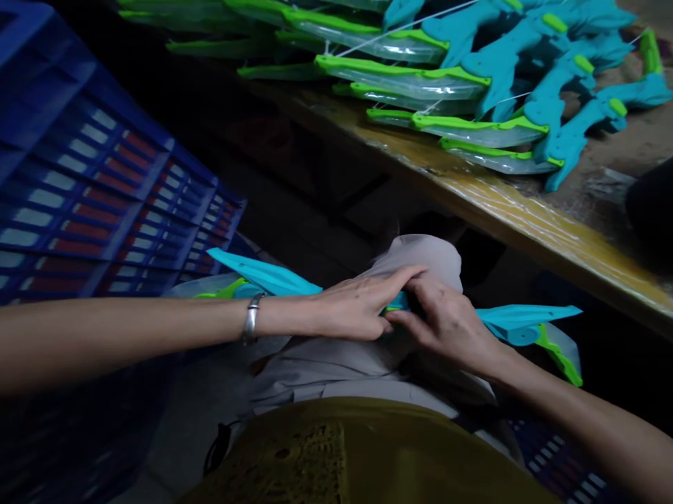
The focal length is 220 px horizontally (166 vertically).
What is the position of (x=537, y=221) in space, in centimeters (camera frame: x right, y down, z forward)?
(28.9, -5.8, 27.4)

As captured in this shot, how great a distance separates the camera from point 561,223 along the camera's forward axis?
271 millimetres

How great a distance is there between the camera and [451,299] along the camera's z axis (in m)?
0.201

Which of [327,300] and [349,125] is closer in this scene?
[327,300]

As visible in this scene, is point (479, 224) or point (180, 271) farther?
point (180, 271)

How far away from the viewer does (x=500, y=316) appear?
240 mm

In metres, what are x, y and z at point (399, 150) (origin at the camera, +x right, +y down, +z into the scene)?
(0.098, -0.206, 0.331)

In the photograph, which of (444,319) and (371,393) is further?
(371,393)

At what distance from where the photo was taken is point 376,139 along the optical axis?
0.343 m

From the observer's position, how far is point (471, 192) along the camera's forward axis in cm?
29.7

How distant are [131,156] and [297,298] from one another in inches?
15.02

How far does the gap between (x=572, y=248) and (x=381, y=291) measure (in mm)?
291

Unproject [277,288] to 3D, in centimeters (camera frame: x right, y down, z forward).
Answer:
(-6.2, 5.3, 26.0)

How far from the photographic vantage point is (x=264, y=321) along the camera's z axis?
0.617 feet

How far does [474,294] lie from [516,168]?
839mm

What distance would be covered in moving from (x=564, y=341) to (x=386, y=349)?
244 millimetres

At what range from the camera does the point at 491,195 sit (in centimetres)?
29.4

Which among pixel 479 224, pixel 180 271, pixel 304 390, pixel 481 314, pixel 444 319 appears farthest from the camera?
pixel 180 271

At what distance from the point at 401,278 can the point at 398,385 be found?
0.652ft

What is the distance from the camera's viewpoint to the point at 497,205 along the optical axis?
287mm

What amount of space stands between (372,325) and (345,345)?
122 millimetres

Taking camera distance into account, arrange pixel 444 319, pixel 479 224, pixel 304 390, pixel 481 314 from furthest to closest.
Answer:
1. pixel 479 224
2. pixel 304 390
3. pixel 481 314
4. pixel 444 319

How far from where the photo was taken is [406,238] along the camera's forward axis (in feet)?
1.243
